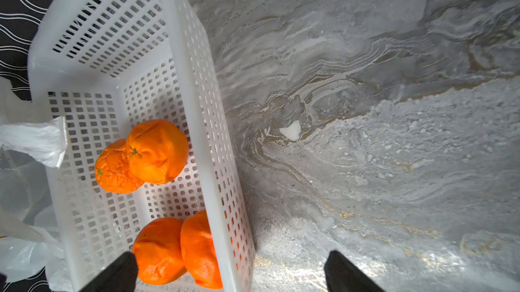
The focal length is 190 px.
distance from camera to the white perforated basket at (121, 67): 0.295 metres.
the pinched orange at (115, 178) range from camera: 0.237 metres.
wrist image vertical delta from the tool axis to the white perforated basket: 0.064 metres up.
the white perforated basket horizontal side vs hand: Left.
